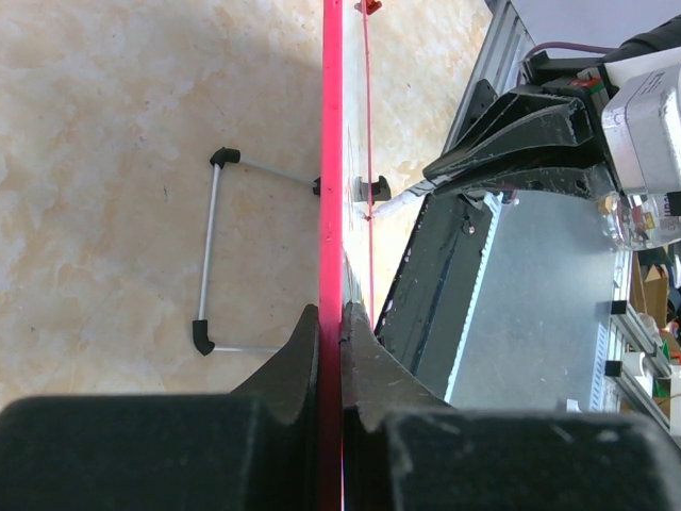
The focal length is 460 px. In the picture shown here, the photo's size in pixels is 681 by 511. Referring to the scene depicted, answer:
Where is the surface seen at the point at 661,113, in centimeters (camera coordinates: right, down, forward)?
(12.1, -5.4, 17.4)

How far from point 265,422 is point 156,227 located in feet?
1.011

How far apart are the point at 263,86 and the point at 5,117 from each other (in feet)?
0.644

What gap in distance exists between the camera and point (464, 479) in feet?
0.099

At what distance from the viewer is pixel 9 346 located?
0.825ft

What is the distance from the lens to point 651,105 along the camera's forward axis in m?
0.176

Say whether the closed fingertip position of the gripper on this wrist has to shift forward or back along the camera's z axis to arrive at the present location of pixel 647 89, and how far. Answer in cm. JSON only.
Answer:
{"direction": "forward", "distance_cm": 3.5}

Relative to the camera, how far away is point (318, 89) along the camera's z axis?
1.450ft

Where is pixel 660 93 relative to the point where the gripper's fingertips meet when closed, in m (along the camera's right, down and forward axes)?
(0.125, -0.081, 0.026)

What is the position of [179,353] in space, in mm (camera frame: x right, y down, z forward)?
(-112, 68, 315)

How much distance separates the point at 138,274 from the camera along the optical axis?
1.001 feet

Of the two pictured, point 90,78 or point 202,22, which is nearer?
point 90,78

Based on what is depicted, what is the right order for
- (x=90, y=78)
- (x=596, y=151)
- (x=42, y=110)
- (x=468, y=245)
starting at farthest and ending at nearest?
(x=468, y=245), (x=90, y=78), (x=42, y=110), (x=596, y=151)

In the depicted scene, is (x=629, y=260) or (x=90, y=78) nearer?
(x=90, y=78)

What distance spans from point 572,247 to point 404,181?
0.427 m

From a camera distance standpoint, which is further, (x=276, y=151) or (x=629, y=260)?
(x=629, y=260)

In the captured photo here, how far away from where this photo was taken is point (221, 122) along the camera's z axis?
1.194ft

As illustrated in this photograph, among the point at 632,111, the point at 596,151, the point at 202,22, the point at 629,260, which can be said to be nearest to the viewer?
the point at 632,111

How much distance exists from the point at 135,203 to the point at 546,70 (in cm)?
27.9

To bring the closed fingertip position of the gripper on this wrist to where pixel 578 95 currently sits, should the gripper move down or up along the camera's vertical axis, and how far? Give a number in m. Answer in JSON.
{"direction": "up", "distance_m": 0.100}

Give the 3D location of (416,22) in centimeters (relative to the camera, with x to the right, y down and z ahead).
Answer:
(9.4, -29.0, 57.2)

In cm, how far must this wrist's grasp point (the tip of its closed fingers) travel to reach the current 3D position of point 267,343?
22.8

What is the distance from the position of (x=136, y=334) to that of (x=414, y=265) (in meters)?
0.297

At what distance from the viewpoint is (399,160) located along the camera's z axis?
51.2 centimetres

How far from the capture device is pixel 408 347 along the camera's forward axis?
0.474 metres

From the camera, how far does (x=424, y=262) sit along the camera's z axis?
511 mm

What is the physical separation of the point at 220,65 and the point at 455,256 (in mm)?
334
